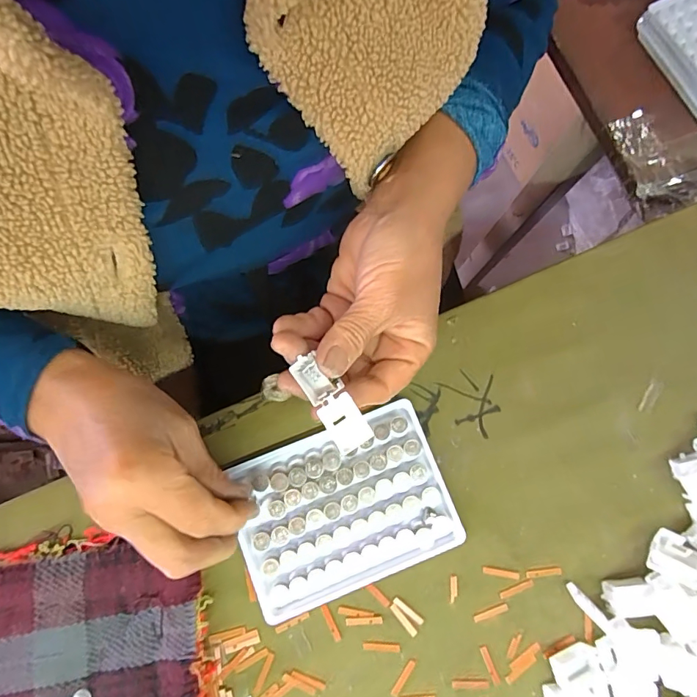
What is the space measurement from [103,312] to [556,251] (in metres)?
1.108

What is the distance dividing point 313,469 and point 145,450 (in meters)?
0.103

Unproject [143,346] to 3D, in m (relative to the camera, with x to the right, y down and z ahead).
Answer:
(-0.182, -0.002, 0.396)

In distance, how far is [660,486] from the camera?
0.928 feet

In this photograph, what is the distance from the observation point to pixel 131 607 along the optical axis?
256 mm

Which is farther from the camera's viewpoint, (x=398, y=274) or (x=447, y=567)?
(x=447, y=567)

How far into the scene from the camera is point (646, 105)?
0.384 meters

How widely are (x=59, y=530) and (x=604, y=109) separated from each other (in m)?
0.516

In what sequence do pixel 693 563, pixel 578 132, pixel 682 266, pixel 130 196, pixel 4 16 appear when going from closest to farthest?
pixel 4 16 < pixel 130 196 < pixel 693 563 < pixel 682 266 < pixel 578 132

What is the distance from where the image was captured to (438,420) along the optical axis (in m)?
0.292

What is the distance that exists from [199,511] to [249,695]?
0.137m

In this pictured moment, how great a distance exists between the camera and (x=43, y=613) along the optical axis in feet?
0.838

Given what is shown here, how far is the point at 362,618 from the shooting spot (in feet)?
0.884

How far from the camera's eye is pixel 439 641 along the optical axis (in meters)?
0.268

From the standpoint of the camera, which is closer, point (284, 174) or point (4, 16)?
point (4, 16)

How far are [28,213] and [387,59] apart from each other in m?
0.195

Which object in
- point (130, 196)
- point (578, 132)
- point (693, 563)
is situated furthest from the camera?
point (578, 132)

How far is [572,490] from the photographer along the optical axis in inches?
11.11

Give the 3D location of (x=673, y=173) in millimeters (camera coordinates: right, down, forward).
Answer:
(270, -145, 370)

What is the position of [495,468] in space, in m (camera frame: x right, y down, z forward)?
(0.094, 0.077, 0.286)

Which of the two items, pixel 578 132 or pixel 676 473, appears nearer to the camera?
pixel 676 473

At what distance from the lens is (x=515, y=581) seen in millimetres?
273

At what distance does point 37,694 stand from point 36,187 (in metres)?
0.272
